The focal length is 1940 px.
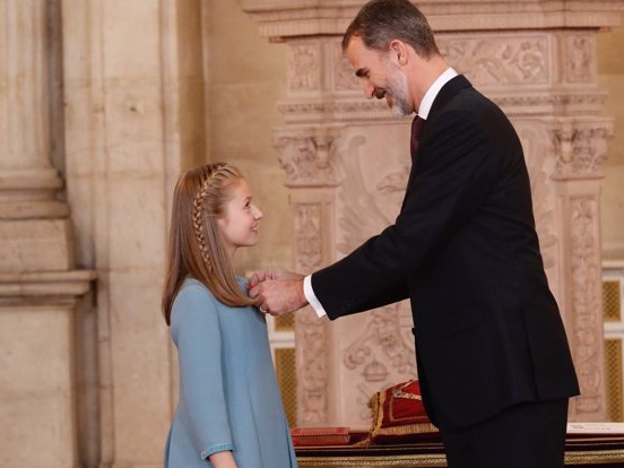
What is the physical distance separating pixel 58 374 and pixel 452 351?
5050 millimetres

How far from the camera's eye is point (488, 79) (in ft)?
27.1

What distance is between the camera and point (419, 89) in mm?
5151

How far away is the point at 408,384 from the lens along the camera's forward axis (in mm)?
7151

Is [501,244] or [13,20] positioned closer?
[501,244]

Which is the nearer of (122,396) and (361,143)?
(361,143)

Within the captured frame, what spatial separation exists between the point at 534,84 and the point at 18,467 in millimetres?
3304

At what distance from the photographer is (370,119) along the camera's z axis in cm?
826

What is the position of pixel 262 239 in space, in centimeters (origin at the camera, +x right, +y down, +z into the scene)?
(-28, 3, 1123)

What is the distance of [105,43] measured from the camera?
32.6ft

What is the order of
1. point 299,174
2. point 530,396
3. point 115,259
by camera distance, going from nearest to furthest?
point 530,396 → point 299,174 → point 115,259

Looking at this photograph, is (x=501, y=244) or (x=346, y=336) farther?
(x=346, y=336)

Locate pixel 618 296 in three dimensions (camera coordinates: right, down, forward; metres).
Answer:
(1.74, 0.36, 11.02)

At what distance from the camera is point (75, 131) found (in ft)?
32.7

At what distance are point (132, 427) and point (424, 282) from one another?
5.18 meters

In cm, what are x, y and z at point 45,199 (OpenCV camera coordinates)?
(-136, -18, 994)

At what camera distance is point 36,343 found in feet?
31.7

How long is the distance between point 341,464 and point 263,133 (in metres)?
4.77

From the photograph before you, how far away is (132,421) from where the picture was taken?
993cm

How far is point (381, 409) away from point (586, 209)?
184cm

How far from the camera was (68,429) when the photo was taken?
31.8 ft

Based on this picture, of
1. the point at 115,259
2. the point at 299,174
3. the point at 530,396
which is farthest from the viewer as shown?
the point at 115,259

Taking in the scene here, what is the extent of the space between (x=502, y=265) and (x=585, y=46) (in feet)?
12.2
